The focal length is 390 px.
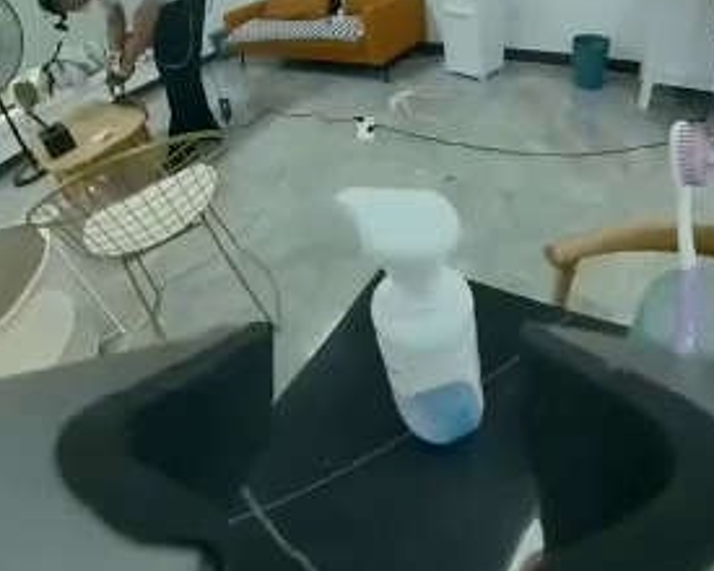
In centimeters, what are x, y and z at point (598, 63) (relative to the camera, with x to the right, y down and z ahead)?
(132.2, -111.1, 162.6)

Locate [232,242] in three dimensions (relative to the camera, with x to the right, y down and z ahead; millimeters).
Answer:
(-504, -156, 1577)

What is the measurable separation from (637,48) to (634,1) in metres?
0.288

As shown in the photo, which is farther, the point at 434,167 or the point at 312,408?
the point at 434,167

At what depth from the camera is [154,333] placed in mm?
1345

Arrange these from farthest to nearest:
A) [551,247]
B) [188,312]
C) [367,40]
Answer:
[367,40] → [188,312] → [551,247]

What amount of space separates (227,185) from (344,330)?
5.686 ft

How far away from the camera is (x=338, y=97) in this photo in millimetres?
2259

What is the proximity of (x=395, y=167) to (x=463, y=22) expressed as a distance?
110.1 centimetres

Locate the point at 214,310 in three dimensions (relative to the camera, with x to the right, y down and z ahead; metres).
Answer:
(-0.495, 0.101, 1.392)

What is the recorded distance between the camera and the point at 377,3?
1.941 meters

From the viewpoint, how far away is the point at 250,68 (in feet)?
9.838

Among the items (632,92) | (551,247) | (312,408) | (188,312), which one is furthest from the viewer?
(632,92)

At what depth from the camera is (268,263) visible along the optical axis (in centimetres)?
146.9

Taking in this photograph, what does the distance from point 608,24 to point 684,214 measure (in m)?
2.427

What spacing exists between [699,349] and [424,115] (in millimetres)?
2001

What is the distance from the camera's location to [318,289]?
4.417ft

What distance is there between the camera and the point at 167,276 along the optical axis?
1543 millimetres

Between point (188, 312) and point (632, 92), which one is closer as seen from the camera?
point (188, 312)

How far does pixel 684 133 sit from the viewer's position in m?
0.150

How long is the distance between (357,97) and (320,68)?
73.3 cm

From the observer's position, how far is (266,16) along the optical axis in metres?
2.848

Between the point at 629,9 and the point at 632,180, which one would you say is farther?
the point at 629,9
